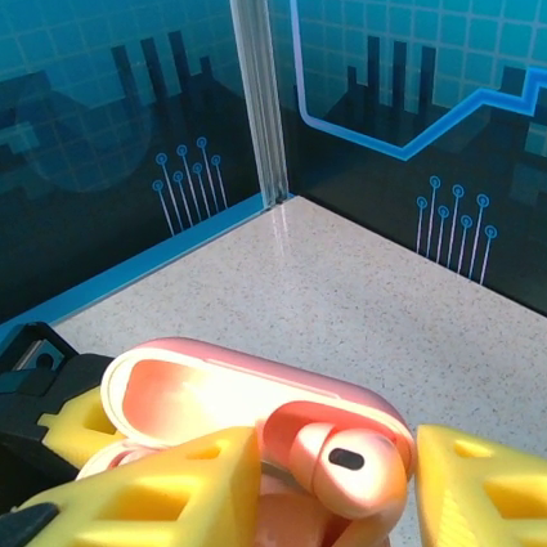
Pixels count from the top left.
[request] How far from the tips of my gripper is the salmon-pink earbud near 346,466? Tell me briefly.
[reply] The salmon-pink earbud near 346,466 lies roughly 0.7 centimetres from the fingertips.
